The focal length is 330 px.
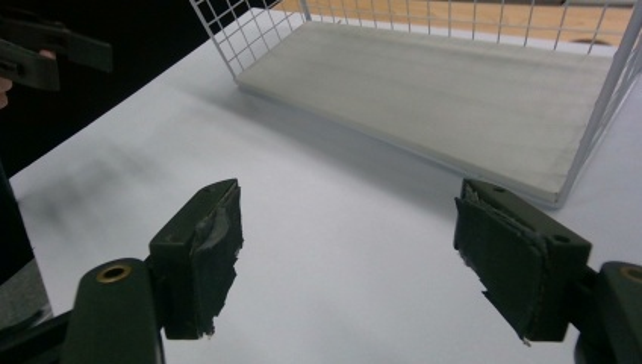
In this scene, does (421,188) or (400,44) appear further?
(400,44)

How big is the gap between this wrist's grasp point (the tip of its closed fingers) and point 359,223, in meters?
0.154

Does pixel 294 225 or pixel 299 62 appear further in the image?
pixel 299 62

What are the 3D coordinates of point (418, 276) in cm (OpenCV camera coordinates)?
(6.7, 6.5, 22.3)

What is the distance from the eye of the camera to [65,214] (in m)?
0.383

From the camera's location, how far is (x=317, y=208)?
0.284 m

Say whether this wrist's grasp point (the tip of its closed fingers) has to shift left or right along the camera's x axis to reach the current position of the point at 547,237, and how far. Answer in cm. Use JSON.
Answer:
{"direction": "right", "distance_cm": 3.7}

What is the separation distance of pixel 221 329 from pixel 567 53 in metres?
0.370

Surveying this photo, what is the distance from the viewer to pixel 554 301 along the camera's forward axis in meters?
0.068

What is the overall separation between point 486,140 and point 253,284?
0.215 metres

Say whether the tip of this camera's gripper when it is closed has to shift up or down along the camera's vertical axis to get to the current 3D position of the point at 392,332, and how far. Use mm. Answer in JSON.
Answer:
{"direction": "down", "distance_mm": 88}

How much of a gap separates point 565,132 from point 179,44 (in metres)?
0.940

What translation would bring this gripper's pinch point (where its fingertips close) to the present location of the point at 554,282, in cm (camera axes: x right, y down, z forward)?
(3.9, 1.4, -4.6)

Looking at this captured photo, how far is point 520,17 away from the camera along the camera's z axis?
0.370m

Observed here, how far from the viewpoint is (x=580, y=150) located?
0.627ft

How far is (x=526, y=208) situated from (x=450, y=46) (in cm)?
31.8

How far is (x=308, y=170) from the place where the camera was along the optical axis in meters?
0.316

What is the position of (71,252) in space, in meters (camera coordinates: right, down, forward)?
(-0.258, 0.073, 0.338)

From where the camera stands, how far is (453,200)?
25.1 centimetres

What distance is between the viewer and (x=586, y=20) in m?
0.337

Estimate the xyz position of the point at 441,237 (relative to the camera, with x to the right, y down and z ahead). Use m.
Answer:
(0.087, 0.040, 0.235)

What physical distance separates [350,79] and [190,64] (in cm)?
31.4

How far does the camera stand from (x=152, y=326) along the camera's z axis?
2.05 inches

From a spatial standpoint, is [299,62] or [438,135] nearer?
[438,135]

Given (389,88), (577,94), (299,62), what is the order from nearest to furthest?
(577,94) < (389,88) < (299,62)

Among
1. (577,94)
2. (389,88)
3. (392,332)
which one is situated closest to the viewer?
(392,332)

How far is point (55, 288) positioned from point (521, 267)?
0.394 meters
